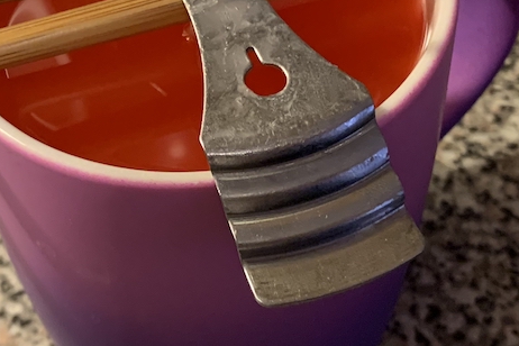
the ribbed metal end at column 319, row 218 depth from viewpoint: 18 centimeters
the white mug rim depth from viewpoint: 19 centimeters
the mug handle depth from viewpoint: 26 centimeters
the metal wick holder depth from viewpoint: 19 centimeters
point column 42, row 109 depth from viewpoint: 23 centimeters
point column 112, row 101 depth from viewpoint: 23 centimeters
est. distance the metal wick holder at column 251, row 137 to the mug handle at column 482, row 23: 9 centimeters
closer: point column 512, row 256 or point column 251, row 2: point column 251, row 2
